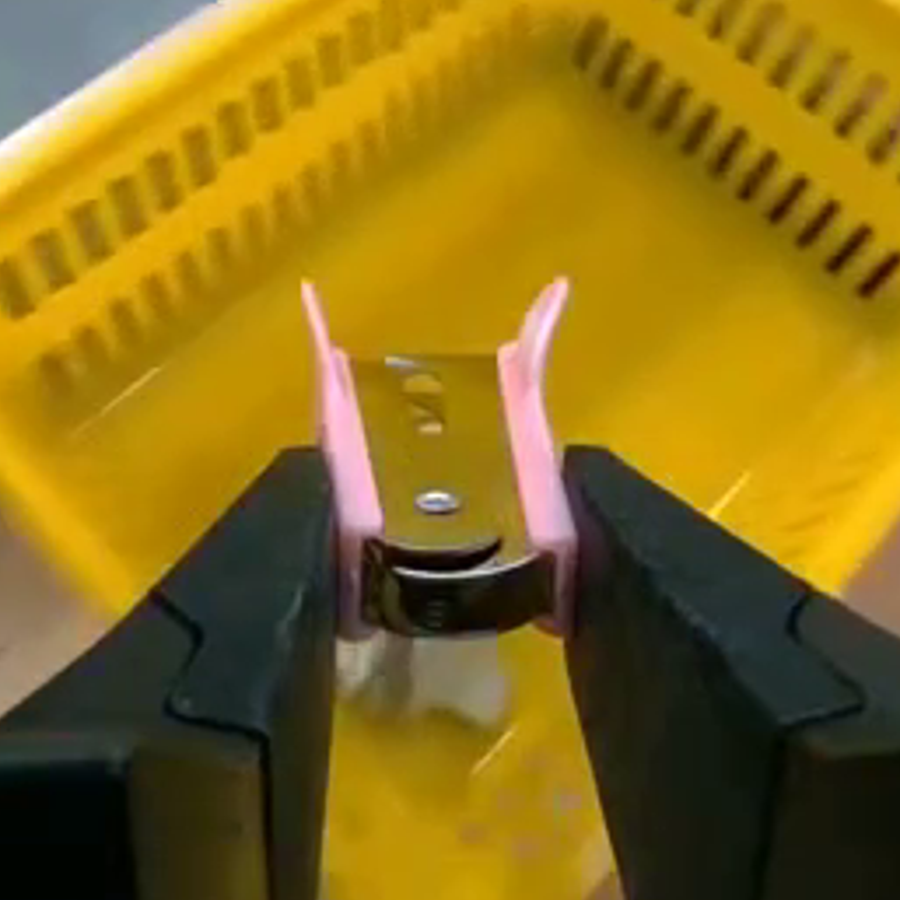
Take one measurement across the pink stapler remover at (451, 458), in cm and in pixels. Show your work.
Real span ≈ 2.1 cm
Endpoints: (328, 462), (559, 455)
Apparent span = √((559 - 328)² + (462 - 455)²) = 231 px
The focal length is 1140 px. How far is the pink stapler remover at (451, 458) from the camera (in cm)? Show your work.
Depth = focal length · real span / apparent span = 1140 · 2.1 / 231 = 10.4 cm
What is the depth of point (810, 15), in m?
0.19
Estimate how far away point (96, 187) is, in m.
0.17
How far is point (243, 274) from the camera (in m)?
0.21
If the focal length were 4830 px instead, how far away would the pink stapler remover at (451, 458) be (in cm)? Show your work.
Depth = focal length · real span / apparent span = 4830 · 2.1 / 231 = 43.9 cm
